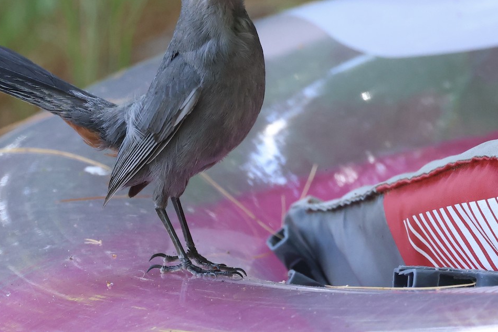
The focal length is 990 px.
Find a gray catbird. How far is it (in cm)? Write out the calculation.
Location: (173, 99)
Edge pixels: (75, 129), (259, 51)
Span in the image = √((259 − 75)² + (129 − 51)²) = 200 px
True span ≈ 9.1 cm
Depth = focal length × true span ÷ span in the image = 990 × 9.1 ÷ 200 = 45.0 cm
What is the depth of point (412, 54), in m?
0.584
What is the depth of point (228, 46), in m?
0.437
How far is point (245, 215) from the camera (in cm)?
52.8
